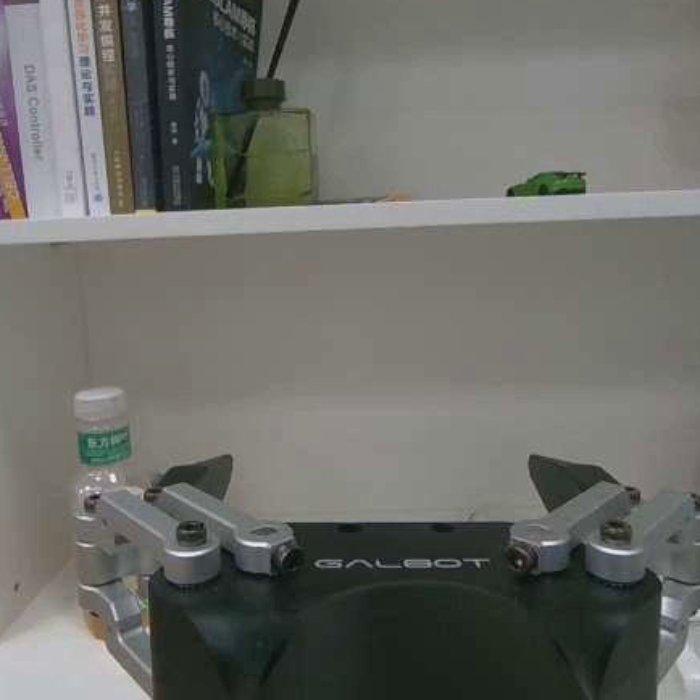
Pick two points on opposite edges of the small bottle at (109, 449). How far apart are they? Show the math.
Physical size ≈ 4.0 cm
Edge pixels: (80, 449), (132, 450)
Apparent size = √((132 − 80)² + (450 − 449)²) = 52 px
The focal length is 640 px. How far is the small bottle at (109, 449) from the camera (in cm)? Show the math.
Depth = focal length × physical size ÷ apparent size = 640 × 4.0 ÷ 52 = 49.2 cm
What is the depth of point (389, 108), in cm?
67.8
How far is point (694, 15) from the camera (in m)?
0.657
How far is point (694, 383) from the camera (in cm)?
71.4
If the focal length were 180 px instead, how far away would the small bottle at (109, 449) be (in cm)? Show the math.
Depth = focal length × physical size ÷ apparent size = 180 × 4.0 ÷ 52 = 13.8 cm
